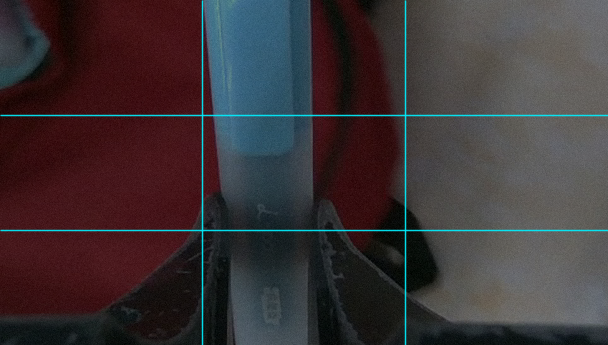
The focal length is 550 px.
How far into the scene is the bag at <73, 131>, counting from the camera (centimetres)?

29.1

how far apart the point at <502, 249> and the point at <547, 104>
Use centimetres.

8.2

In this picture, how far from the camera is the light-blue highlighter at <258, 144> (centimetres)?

12.5

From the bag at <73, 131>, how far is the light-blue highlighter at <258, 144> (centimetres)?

20.2

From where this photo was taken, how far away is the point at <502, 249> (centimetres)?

29.9

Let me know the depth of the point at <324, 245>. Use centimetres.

10.9

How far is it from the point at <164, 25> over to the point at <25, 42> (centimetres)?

9.0

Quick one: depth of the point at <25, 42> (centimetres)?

30.1

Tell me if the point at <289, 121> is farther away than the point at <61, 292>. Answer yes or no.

no

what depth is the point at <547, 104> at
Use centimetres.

29.5

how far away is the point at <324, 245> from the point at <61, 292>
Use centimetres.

20.7

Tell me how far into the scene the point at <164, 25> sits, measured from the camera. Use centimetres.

27.5

